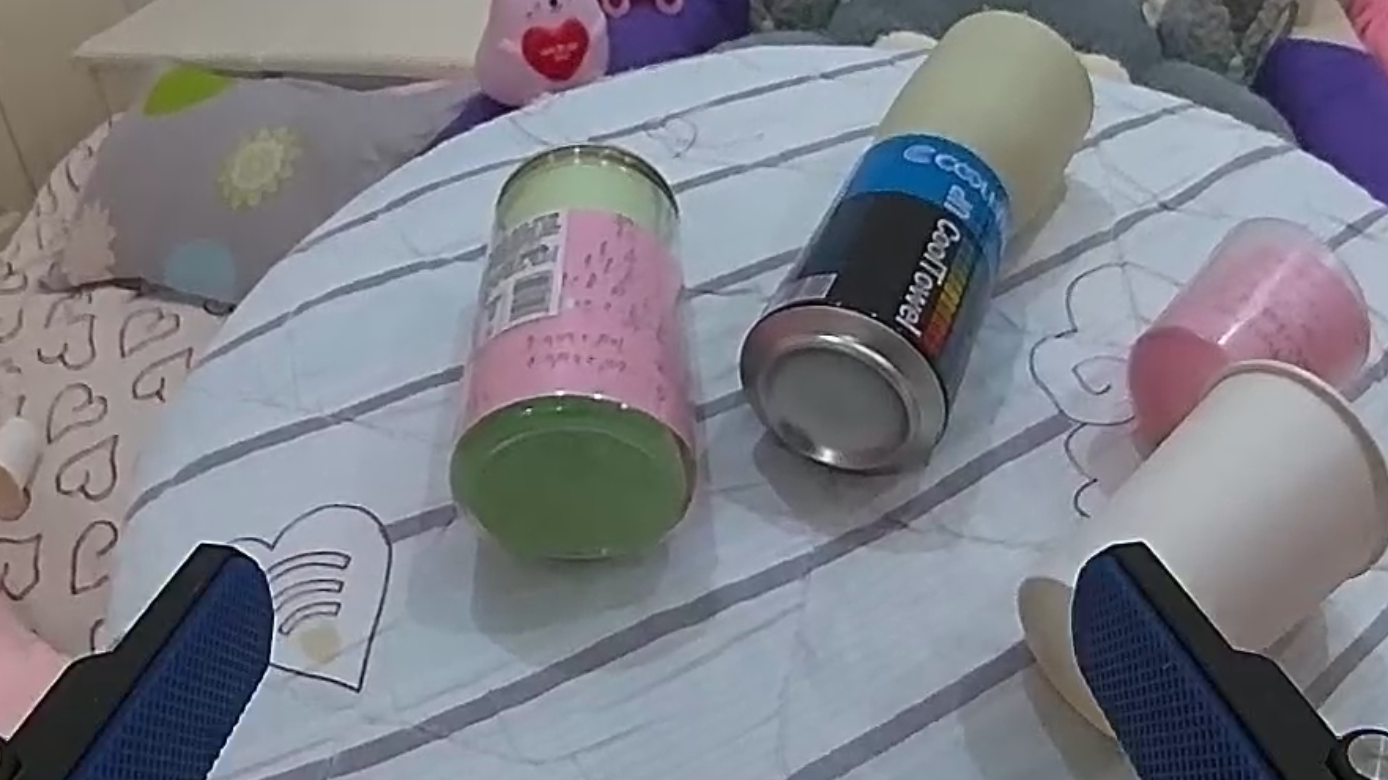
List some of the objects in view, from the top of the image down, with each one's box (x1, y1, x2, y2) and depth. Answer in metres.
- gray pillow: [44, 68, 469, 310], 1.104 m
- green pink canister: [451, 145, 696, 559], 0.243 m
- pink plastic cup: [1126, 219, 1371, 449], 0.263 m

